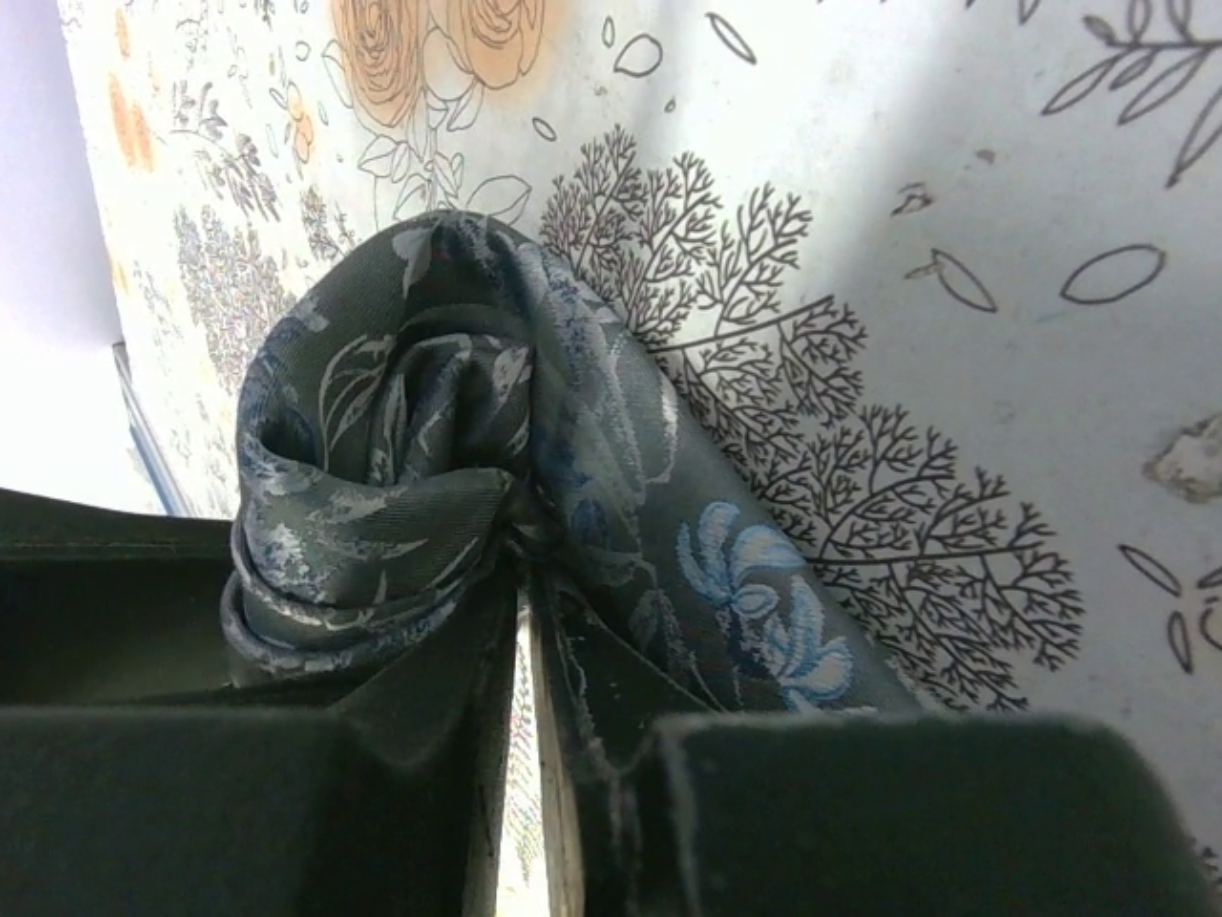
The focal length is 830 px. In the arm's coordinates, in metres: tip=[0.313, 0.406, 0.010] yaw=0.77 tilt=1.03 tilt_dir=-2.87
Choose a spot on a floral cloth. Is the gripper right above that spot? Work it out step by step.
Floral cloth: pixel (936, 220)
Spot straight below the gripper: (526, 569)
Offset right in the image ~ 0.061 m
Offset up in the image ~ 0.069 m
Image right, in the arm's axes = (cos(yaw), sin(yaw)) = (cos(0.77), sin(0.77)) = (0.718, 0.696)
Image up, in the arm's axes = (-sin(yaw), cos(yaw)) = (-0.696, 0.718)
Move = offset right * image right + offset up * image up = 0.061 * (0.718, 0.696) + 0.069 * (-0.696, 0.718) = (-0.004, 0.092) m
New position = tip + move = (0.313, 0.406) + (-0.004, 0.092) = (0.309, 0.498) m
Distance to move = sqrt((-0.004)**2 + 0.092**2) = 0.092 m
Lined up (within 0.02 m)? 0.092 >= 0.02, so no
